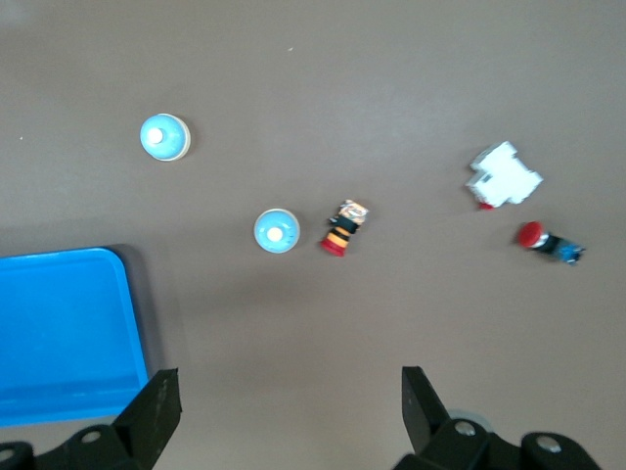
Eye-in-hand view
1. Give me the depth of pixel x=593, y=451.
Pixel x=593, y=451 sits about 23.4 inches away.
2. Of the two, pixel x=262, y=401 and pixel x=563, y=60, which is closest to the camera?
Going with pixel x=563, y=60.
3. How far does the camera sit from pixel x=226, y=111?
It's about 20.6 inches away.
4. Give me the depth of pixel x=126, y=430.
It's roughly 4.4 inches from the lens.
5. Can you tell how far pixel x=513, y=371 is from the camera?
Close to 22.6 inches.
6. Checking: how far is pixel x=437, y=168 from my camera right now?
I'd say 20.7 inches.
